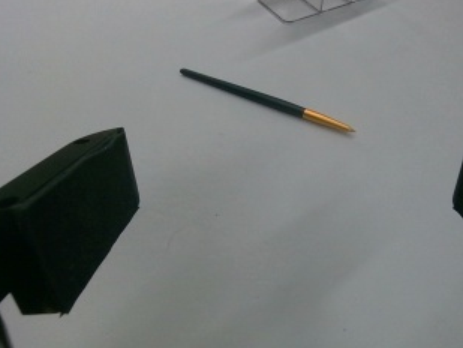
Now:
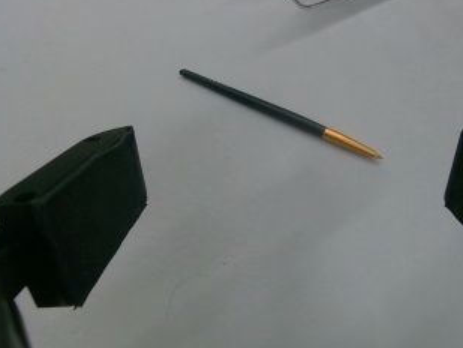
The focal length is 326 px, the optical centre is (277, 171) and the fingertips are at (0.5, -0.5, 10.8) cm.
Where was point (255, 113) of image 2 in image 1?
[246, 102]
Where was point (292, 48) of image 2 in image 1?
[277, 53]
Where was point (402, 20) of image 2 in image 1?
[372, 31]
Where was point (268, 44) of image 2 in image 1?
[256, 50]
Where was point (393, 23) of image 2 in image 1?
[364, 33]
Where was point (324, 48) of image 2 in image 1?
[304, 52]
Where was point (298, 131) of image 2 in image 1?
[283, 114]
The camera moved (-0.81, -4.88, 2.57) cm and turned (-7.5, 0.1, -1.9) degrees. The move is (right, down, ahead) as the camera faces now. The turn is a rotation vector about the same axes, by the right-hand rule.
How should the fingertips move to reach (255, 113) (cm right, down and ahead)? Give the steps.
In image 1: (246, 102)
Lens distortion: small
Without the rotation = (246, 102) rotated by (7.5, -0.1, 1.9) degrees = (247, 55)
Shift in y = 55 - 113 = -58 px
Pixels from centre = 55 - 171 = -116 px
Depth = (focal length × move down - pixels from centre × move ahead) / shift = (326 × (-4.88) - (-116) × 2.57) / (-58) = (-1590.88 - (-298.12)) / (-58) = -1292.76 / (-58) = 22.3 cm
Right of the camera = (x - centre x) × depth / focal length = (255 - 277) × 22.3 / 326 = -1.5 cm
Down from the camera = (y - centre y) × depth / focal length = (113 - 171) × 22.3 / 326 = -4.0 cm
From the fingertips = (right, down, depth) - fingertips = (-1.5, -4.0, 22.3) - (0.5, -0.5, 10.8) = (-2.0, -3.5, 11.5) cm
Between the fingers? no
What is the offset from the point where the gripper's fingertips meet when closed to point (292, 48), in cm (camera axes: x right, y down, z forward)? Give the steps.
In image 1: (277, 53)
Lens distortion: small
Without the rotation = (277, 53) rotated by (7.5, -0.1, 1.9) degrees = (281, 2)
Shift in y = 2 - 48 = -46 px
Pixels from centre = 2 - 171 = -169 px
Depth = (focal length × move down - pixels from centre × move ahead) / shift = (326 × (-4.88) - (-169) × 2.57) / (-46) = (-1590.88 - (-434.33)) / (-46) = -1156.55 / (-46) = 25.1 cm
Right of the camera = (x - centre x) × depth / focal length = (292 - 277) × 25.1 / 326 = 1.2 cm
Down from the camera = (y - centre y) × depth / focal length = (48 - 171) × 25.1 / 326 = -9.5 cm
From the fingertips = (right, down, depth) - fingertips = (1.2, -9.5, 25.1) - (0.5, -0.5, 10.8) = (0.7, -9.0, 14.3) cm
Between the fingers? no
